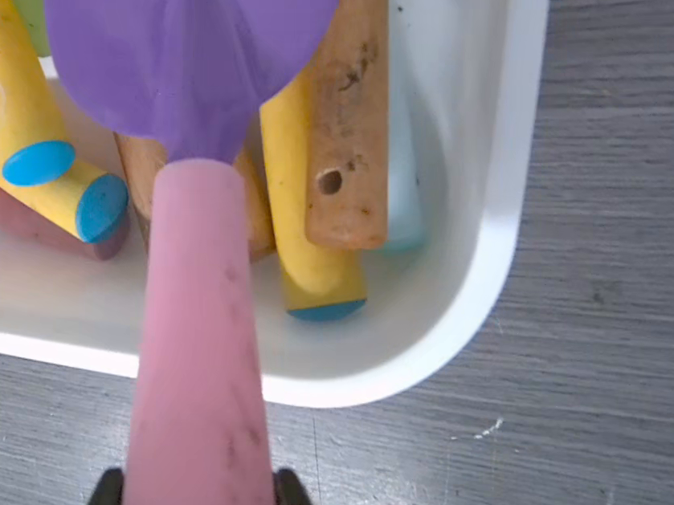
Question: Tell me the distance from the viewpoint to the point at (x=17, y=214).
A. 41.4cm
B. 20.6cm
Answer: B.

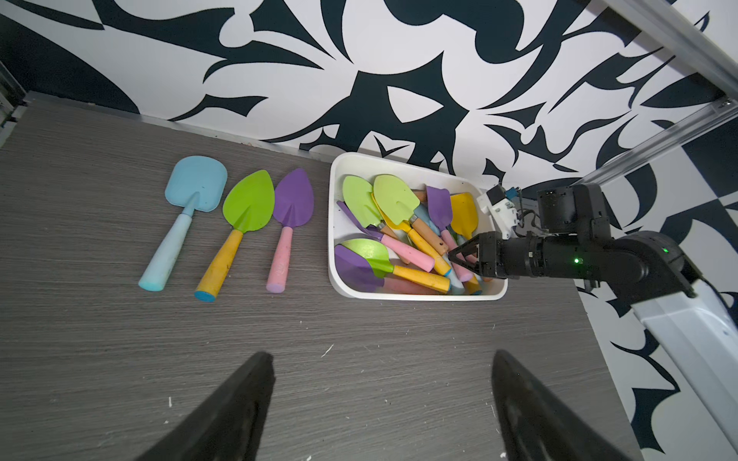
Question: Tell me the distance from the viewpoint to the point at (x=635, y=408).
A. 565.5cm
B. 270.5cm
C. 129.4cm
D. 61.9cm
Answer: D.

